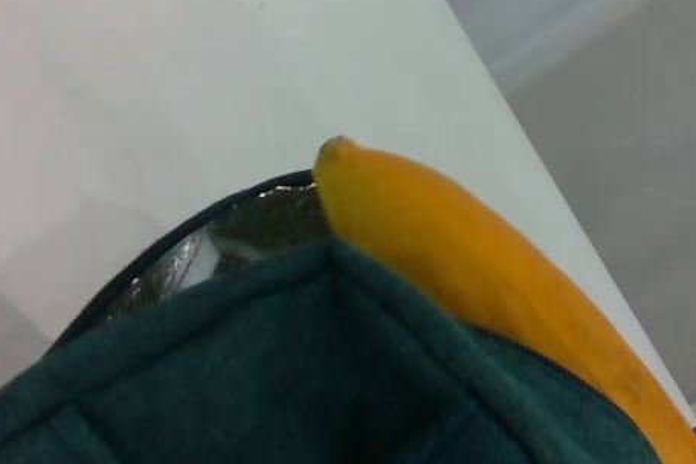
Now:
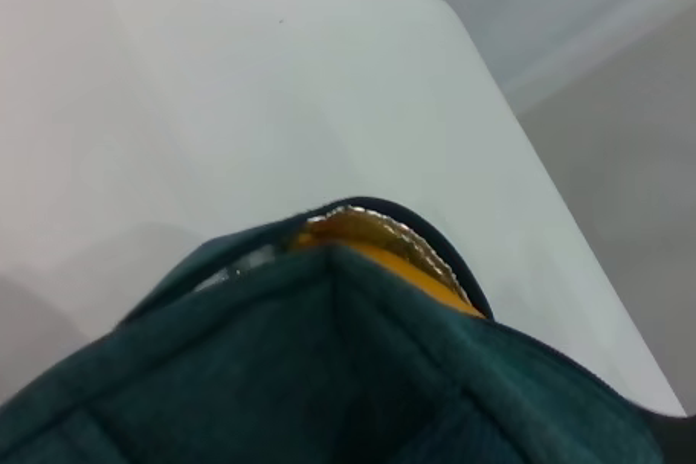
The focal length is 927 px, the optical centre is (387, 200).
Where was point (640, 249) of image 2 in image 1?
[630, 226]
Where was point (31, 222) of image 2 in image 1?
[5, 216]
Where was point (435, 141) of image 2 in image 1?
[421, 123]
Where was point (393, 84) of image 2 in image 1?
[377, 67]
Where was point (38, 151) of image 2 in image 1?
[12, 144]
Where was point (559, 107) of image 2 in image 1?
[547, 85]
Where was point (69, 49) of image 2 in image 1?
[42, 38]
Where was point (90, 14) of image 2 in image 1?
[64, 2]
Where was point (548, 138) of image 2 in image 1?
[537, 116]
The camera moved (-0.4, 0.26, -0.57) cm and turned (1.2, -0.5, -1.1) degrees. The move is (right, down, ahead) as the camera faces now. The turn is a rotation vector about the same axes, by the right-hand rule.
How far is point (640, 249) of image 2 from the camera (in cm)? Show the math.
In image 1: (630, 226)
Lens distortion: small
With the camera's turn undone = (630, 226) rotated by (-1.2, 0.5, 1.1) degrees = (638, 250)
Parallax in x = 638 - 640 = -2 px, too small to triangulate
Estimated depth ≈ 138.0 cm
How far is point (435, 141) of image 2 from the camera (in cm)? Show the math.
In image 1: (421, 123)
Lens distortion: small
With the camera's turn undone = (421, 123) rotated by (-1.2, 0.5, 1.1) degrees = (430, 143)
Parallax in x = 430 - 435 = -5 px, too small to triangulate
Estimated depth ≈ 70.7 cm
